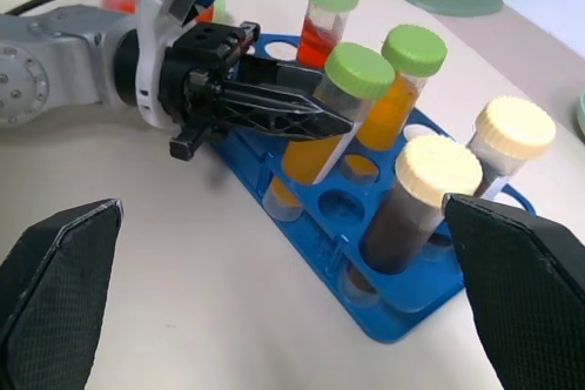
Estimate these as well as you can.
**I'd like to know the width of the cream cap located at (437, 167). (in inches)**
about 1.4 inches

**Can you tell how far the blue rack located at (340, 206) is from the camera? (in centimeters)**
about 27.8 centimeters

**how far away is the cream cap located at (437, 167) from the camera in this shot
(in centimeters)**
about 20.7 centimeters

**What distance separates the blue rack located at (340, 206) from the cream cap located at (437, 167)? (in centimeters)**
about 8.0 centimeters

